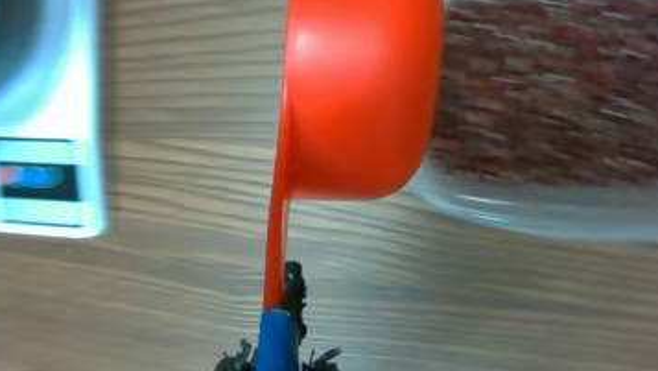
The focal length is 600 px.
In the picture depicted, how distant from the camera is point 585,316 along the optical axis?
33.1 centimetres

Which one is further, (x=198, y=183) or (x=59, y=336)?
(x=59, y=336)

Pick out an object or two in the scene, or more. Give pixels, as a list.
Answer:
- red scoop [356, 54]

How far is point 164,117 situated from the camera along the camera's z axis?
1.177 feet

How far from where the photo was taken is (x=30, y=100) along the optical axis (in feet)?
1.134

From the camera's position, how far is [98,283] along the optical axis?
382 mm

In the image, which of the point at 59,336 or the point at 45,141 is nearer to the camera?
the point at 45,141

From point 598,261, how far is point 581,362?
5.7 centimetres

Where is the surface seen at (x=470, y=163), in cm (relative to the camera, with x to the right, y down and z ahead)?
(7.2, -1.1, 30.9)

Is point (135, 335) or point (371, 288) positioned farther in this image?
point (135, 335)

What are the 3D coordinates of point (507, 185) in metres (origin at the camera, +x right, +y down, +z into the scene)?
(0.093, 0.000, 0.319)

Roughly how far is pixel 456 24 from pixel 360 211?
11.7 cm

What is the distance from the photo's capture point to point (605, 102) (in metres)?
0.293

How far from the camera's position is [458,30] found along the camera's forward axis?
0.284 m

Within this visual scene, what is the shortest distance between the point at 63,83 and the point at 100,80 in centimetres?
2.1

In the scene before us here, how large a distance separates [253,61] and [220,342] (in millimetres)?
173

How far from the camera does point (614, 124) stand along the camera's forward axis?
29.5 cm

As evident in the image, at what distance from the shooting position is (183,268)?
1.214 ft
